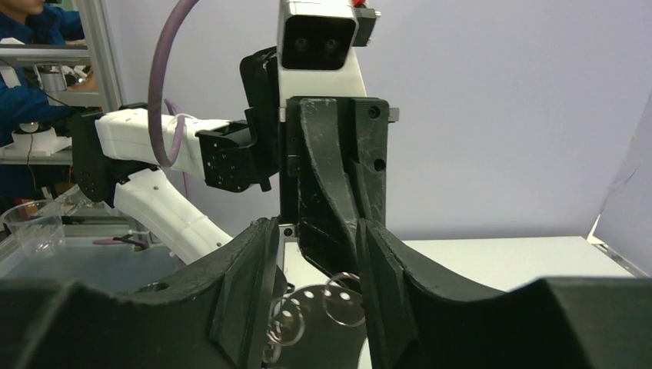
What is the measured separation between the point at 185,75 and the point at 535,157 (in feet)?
2.36

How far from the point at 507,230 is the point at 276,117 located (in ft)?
2.33

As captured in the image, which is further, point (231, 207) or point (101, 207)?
point (101, 207)

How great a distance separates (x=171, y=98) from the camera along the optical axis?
0.60 metres

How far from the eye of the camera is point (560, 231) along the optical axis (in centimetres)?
79.8

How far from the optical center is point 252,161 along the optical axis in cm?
30.3

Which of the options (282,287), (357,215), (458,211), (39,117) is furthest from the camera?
(39,117)

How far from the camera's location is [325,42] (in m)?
0.19

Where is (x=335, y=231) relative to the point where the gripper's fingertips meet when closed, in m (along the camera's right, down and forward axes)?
(0.010, 0.007, 0.034)

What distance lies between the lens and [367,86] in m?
0.62

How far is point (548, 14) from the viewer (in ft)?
1.91

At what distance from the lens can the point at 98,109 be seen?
0.69m

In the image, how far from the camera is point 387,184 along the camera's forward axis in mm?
711

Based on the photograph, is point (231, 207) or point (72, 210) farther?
point (72, 210)

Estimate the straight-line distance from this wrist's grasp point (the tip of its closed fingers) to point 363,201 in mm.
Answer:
42

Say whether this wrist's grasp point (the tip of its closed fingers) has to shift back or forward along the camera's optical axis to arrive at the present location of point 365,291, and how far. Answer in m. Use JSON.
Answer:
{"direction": "back", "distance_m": 0.019}

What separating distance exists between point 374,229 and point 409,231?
2.209 feet

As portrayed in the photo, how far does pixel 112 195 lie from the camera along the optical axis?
1.440ft

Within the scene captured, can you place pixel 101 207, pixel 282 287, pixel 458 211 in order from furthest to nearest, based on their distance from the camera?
pixel 101 207 > pixel 458 211 > pixel 282 287

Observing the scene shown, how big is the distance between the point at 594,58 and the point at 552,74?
0.263 ft

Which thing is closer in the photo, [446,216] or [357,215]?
[357,215]

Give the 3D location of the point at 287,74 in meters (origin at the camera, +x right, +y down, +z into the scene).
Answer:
(-0.023, -0.068, 0.208)

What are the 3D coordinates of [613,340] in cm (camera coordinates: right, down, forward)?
(2.6, 1.4, 3.0)

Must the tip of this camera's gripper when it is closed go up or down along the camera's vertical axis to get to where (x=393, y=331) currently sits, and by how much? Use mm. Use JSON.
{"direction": "down", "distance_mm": 20}

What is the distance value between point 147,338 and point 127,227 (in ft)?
2.69

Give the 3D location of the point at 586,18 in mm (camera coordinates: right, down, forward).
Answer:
(470, -296, 591)

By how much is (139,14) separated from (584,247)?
1017 millimetres
